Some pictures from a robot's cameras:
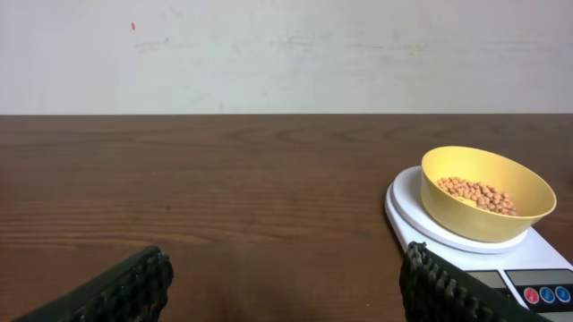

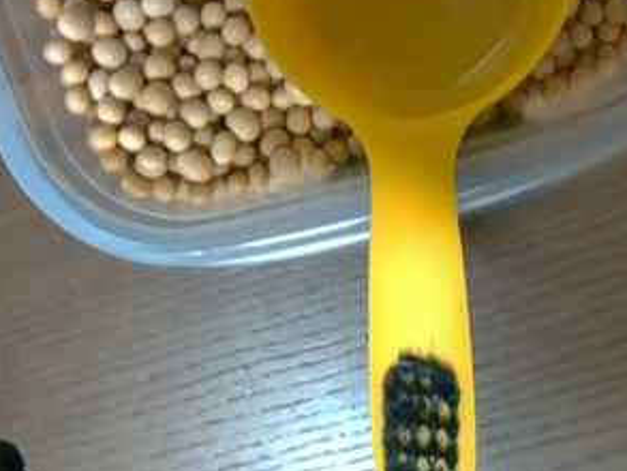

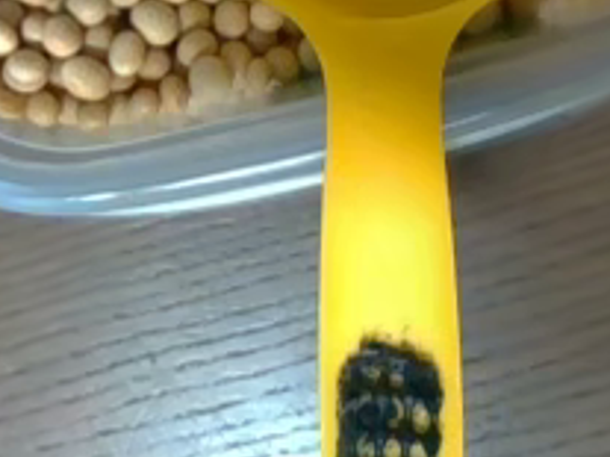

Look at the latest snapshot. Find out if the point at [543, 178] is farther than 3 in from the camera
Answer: yes
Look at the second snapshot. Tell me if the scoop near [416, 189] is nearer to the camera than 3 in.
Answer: no
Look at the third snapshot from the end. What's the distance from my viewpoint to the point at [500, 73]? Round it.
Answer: 25 in, roughly.
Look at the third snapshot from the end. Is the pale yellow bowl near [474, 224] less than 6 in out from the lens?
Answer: no
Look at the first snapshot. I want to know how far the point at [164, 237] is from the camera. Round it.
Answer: Close to 12 in.
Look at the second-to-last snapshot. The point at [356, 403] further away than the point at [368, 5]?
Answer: yes
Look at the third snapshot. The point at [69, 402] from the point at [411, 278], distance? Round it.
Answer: Estimated: 5 in.
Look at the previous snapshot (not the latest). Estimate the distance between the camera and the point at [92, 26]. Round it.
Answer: Looks like 6 in.
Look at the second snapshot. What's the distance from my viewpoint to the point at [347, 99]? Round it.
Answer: The camera is 6 in from the point at [347, 99].
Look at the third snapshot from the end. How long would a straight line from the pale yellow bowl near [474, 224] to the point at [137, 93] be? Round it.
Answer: ~23 in
